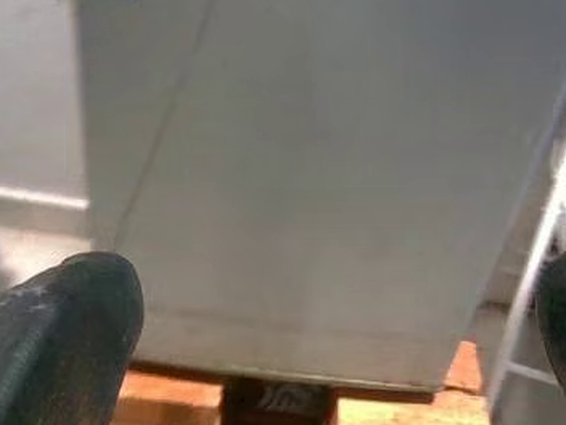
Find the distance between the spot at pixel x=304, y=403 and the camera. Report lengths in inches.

41.2in

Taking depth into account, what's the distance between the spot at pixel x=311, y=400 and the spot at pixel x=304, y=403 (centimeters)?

1.2cm

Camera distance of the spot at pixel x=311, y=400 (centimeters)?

104.9cm

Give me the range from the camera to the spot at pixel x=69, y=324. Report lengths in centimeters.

7.5cm

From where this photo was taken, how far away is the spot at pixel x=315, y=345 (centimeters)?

79.2cm

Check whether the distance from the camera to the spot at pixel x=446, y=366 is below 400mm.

No

